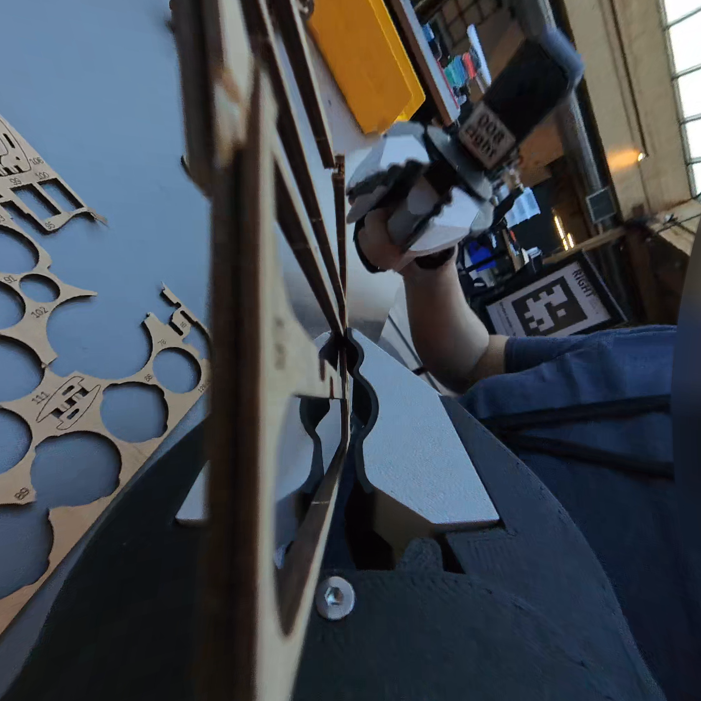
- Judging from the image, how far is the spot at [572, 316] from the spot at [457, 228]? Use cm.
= 91
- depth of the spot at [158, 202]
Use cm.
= 21
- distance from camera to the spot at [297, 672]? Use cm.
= 4
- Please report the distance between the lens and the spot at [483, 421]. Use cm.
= 34
